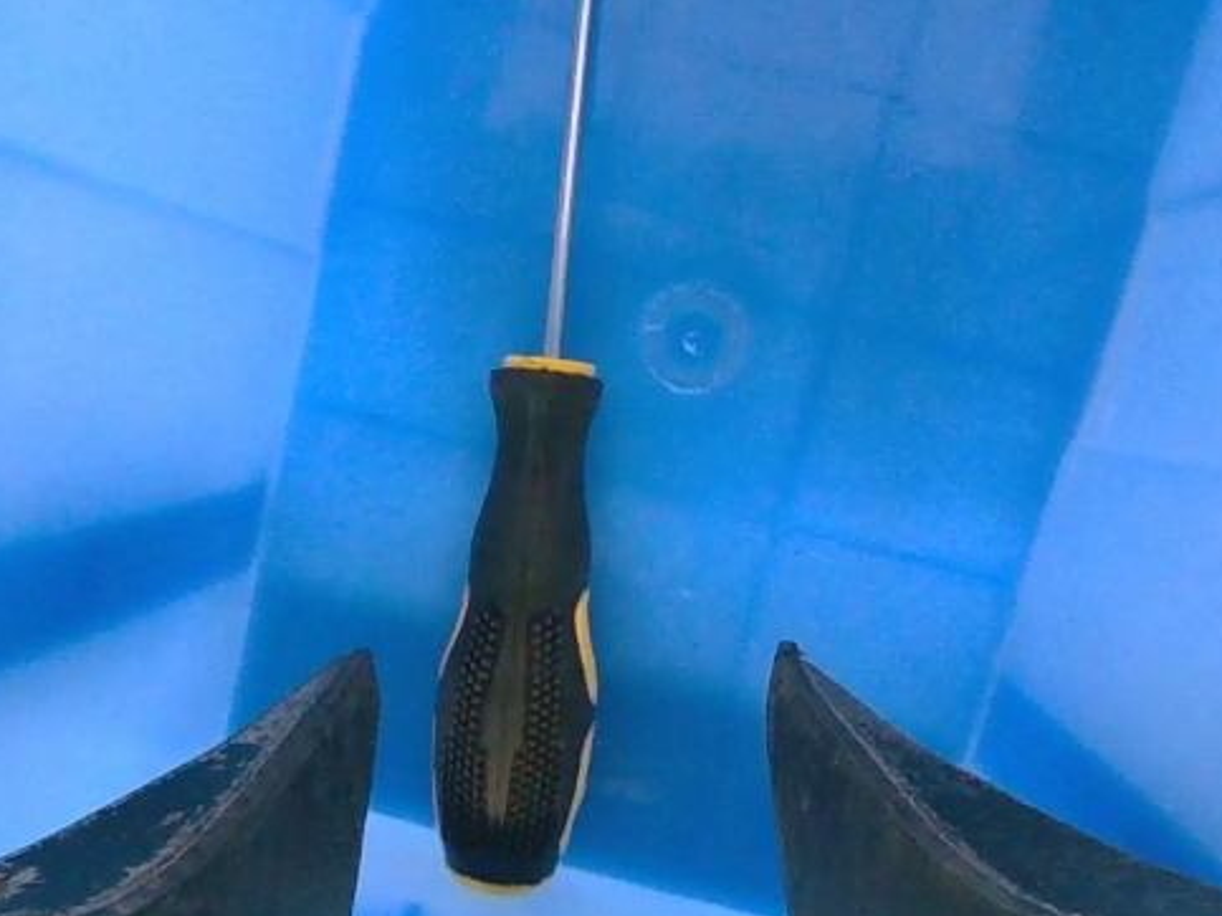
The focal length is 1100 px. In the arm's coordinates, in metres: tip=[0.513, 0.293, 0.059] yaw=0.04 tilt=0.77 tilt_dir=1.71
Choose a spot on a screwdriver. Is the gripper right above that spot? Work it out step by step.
Screwdriver: at (514, 674)
Spot straight below the gripper: (586, 648)
Offset right in the image ≈ -0.011 m
Offset up in the image ≈ -0.003 m
Image right, in the arm's axes = (cos(yaw), sin(yaw)) = (cos(0.04), sin(0.04)) = (0.999, 0.040)
Image up, in the arm's axes = (-sin(yaw), cos(yaw)) = (-0.040, 0.999)
Move = offset right × image right + offset up × image up = -0.011 × (0.999, 0.040) + (-0.003) × (-0.040, 0.999) = (-0.011, -0.003) m
Goal = tip + move = (0.513, 0.293) + (-0.011, -0.003) = (0.502, 0.290) m
Length of the move = √((-0.011)² + (-0.003)²) = 0.011 m
Lined up (within 0.02 m)? 0.011 < 0.02, so yes
